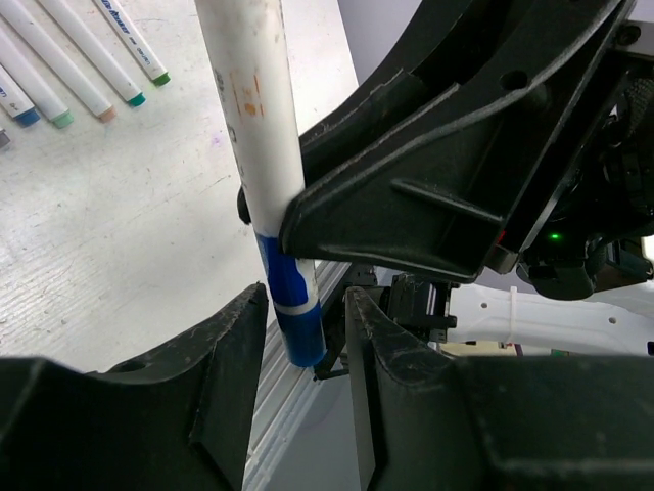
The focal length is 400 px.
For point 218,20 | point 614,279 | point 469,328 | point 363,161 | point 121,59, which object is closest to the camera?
point 218,20

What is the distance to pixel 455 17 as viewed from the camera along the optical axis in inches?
5.21

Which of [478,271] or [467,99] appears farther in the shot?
[478,271]

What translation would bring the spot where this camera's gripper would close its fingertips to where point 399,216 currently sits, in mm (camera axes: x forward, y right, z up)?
(-32, 29, 26)

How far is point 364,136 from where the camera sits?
124mm

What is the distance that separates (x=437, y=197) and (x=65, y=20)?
0.861 feet

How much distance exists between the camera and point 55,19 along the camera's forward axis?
246 millimetres

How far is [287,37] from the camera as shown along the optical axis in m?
0.457

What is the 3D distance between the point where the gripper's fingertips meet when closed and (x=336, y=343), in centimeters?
38.0

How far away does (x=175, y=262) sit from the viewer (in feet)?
1.045

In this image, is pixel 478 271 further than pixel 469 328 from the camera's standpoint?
No

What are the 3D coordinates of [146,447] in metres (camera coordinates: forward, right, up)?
(0.058, -0.025, -0.029)

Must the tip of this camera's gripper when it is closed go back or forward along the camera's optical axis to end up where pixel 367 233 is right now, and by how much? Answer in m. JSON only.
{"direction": "back", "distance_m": 0.037}

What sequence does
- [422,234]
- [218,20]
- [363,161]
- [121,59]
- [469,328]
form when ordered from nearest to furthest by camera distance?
1. [218,20]
2. [363,161]
3. [422,234]
4. [121,59]
5. [469,328]

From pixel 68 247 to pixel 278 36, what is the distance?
23.4 cm

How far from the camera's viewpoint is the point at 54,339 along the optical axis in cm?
24.1

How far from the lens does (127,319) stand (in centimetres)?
28.2

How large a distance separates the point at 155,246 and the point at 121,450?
0.271 meters

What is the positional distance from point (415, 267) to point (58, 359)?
230 mm

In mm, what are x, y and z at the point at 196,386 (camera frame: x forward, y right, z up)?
(73, -22, -25)

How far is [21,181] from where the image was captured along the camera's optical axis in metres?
0.228

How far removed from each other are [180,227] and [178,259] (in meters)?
0.026

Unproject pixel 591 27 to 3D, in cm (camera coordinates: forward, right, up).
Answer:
(11.0, 7.5, 6.1)

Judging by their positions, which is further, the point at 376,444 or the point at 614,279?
the point at 614,279

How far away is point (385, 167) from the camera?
105 millimetres

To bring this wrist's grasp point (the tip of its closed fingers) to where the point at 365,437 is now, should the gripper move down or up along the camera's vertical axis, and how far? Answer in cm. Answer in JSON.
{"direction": "down", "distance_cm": 2.7}

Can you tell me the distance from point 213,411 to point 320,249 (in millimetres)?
45
